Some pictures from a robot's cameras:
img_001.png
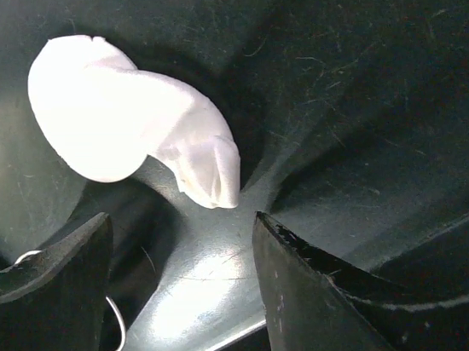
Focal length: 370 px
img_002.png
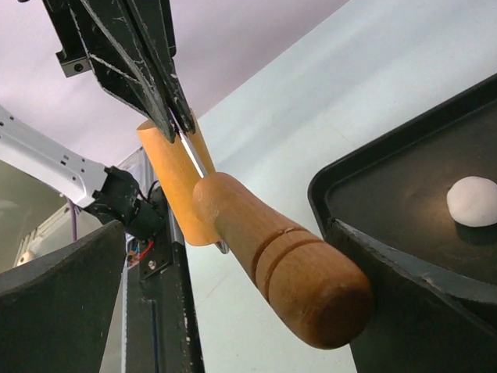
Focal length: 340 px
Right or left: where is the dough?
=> right
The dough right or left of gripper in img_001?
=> left
